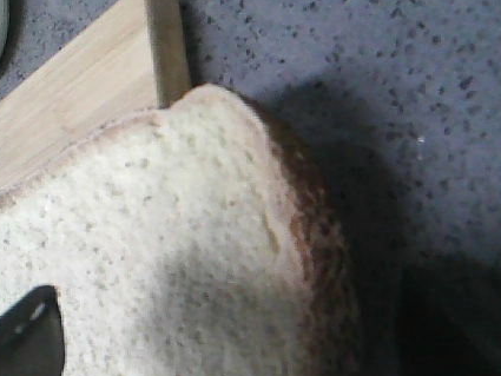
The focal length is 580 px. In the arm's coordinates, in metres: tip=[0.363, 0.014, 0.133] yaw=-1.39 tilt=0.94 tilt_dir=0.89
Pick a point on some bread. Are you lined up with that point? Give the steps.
Bread: at (170, 283)
Going straight down, the gripper lands at: (245, 321)
Gap right in the picture ≈ -0.023 m
Gap up in the picture ≈ 0.009 m
Picture right, in the arm's axes = (cos(yaw), sin(yaw)) = (cos(-1.39), sin(-1.39)) = (0.180, -0.984)
Picture up, in the arm's axes = (-sin(yaw), cos(yaw)) = (0.984, 0.180)
Move = gap right × picture right + gap up × picture up = -0.023 × (0.180, -0.984) + 0.009 × (0.984, 0.180) = (0.005, 0.024) m
Goal = tip + move = (0.363, 0.014) + (0.005, 0.024) = (0.368, 0.038) m
Distance to move = √(0.005² + 0.024²) = 0.025 m
Lined up (within 0.02 m)? 0.025 ≥ 0.02, so no
